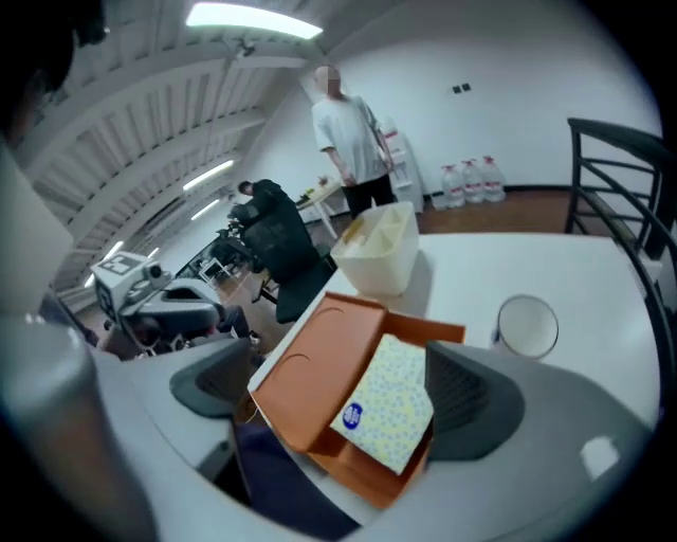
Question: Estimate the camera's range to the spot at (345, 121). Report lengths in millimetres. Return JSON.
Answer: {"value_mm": 946}

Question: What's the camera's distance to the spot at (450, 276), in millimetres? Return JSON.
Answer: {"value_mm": 302}

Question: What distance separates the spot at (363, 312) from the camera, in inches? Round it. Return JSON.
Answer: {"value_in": 10}

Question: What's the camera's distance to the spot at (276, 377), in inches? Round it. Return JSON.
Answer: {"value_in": 9}

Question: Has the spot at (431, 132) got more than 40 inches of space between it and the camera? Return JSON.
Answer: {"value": true}

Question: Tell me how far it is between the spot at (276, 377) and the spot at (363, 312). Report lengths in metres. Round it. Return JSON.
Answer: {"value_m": 0.19}

